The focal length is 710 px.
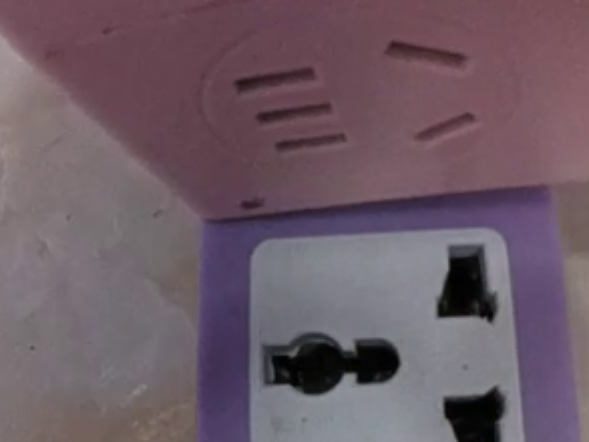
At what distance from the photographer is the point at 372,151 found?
0.251 ft

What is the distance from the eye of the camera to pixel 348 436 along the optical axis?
0.08m

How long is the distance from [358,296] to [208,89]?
0.04 meters

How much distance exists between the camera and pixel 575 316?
11.4 centimetres

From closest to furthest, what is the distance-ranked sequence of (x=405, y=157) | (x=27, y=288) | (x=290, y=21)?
(x=290, y=21), (x=405, y=157), (x=27, y=288)

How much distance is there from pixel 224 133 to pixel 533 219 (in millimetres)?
42

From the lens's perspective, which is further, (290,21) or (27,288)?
(27,288)

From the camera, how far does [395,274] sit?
0.09 m

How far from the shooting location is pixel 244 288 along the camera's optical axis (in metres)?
0.09

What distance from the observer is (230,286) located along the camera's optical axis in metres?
0.09

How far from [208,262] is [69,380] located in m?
0.05

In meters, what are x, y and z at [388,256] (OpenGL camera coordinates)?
(0.012, -0.004, -0.089)

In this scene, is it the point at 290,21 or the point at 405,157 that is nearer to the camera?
the point at 290,21

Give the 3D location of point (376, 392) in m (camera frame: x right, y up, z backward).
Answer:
(0.010, -0.020, -0.082)

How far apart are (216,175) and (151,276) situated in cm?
5.4

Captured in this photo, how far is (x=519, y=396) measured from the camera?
0.261 ft

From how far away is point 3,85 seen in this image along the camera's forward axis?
6.04 inches

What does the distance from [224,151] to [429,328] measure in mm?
33

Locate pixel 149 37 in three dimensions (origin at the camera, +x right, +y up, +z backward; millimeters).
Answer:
(-12, 15, -57)

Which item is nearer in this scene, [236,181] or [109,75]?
[109,75]

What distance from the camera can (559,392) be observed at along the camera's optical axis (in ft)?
0.26

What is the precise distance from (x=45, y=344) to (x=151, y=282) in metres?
0.02

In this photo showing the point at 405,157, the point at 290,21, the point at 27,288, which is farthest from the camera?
the point at 27,288
